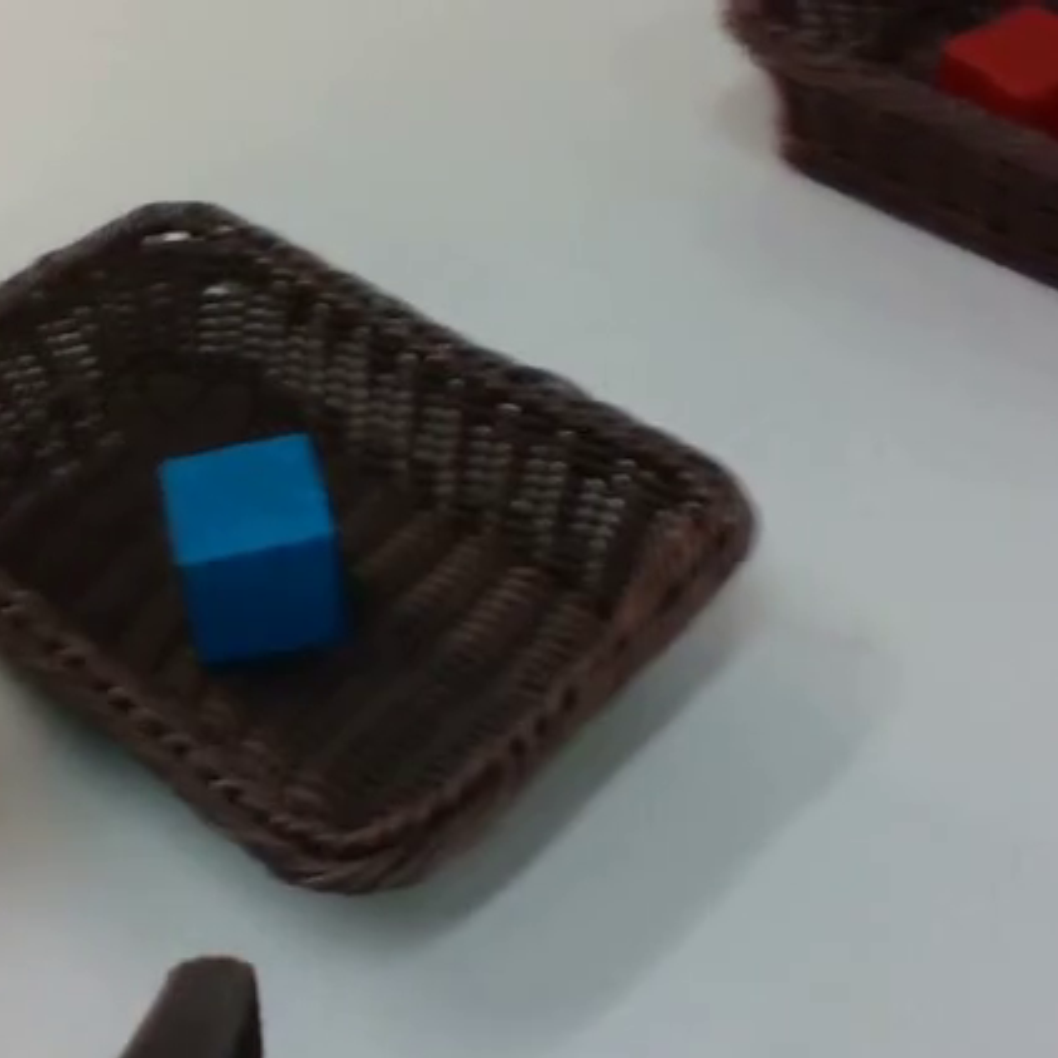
Is the blue cube seen at (254, 532) less than 0.02 metres in width?
1. No 2. Yes
1
To bring the blue cube seen at (254, 532) to the red cube seen at (1034, 68), is the motion to the right or to the left in the image?
1. left 2. right
2
Which way, up or down in the image, would the red cube seen at (1034, 68) have to slide to end up at the blue cube seen at (254, 532)?
1. up 2. down
2
